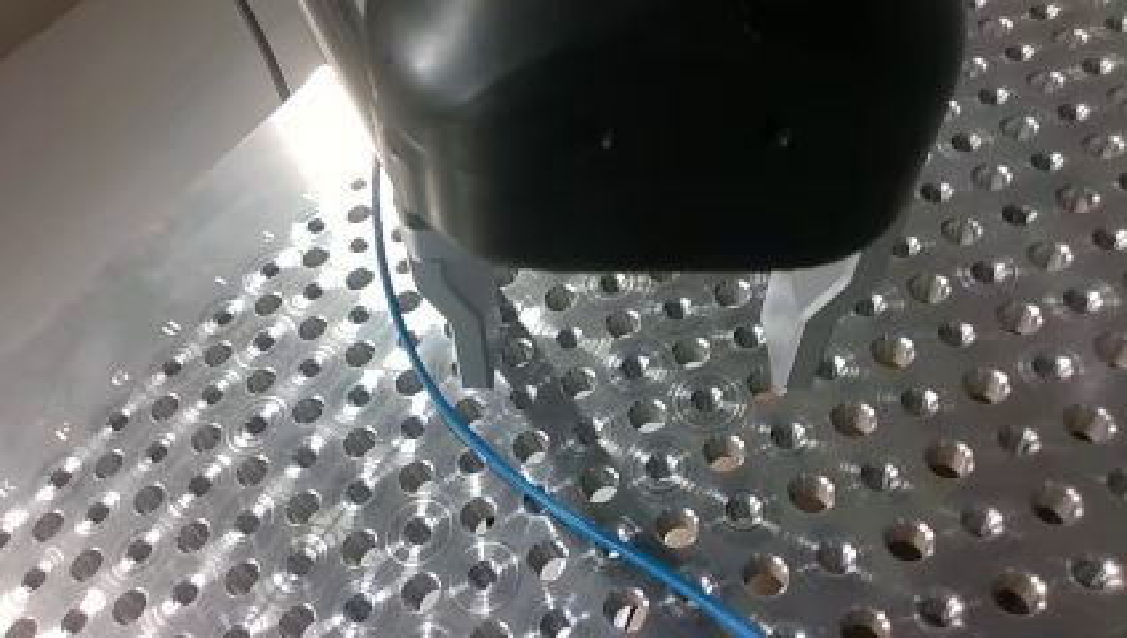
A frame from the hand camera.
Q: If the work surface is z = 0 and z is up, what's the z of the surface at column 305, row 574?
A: roughly 0.0 centimeters
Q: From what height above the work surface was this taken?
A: roughly 16.1 centimeters
